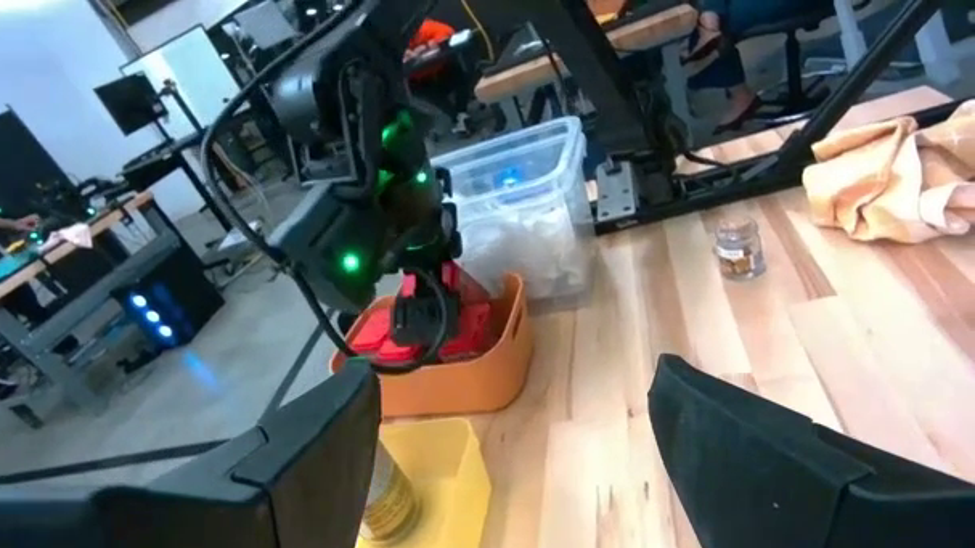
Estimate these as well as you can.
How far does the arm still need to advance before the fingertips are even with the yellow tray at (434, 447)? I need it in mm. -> 293 millimeters
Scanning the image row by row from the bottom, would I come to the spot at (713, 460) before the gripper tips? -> yes
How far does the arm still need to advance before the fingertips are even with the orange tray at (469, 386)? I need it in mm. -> 352 millimeters
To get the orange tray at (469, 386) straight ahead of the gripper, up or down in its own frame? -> down
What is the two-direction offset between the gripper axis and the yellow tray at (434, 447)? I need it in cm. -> left by 4 centimeters, down by 23 centimeters
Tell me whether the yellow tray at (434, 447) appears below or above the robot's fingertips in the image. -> below
